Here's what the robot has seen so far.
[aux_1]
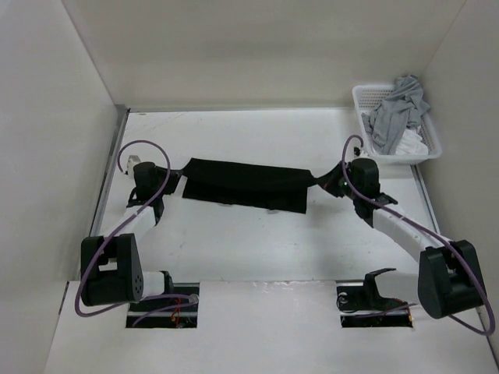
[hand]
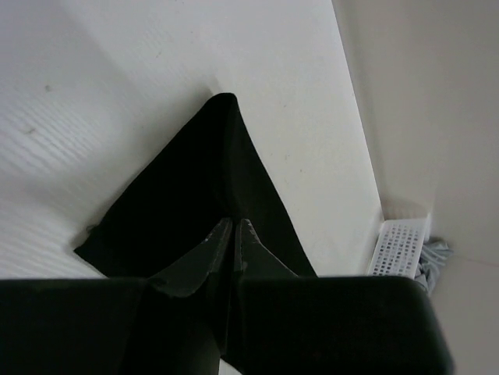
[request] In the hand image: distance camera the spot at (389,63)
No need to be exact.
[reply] 46 cm
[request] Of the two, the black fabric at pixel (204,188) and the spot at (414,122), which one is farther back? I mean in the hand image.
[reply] the spot at (414,122)
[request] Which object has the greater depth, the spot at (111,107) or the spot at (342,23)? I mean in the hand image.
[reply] the spot at (342,23)
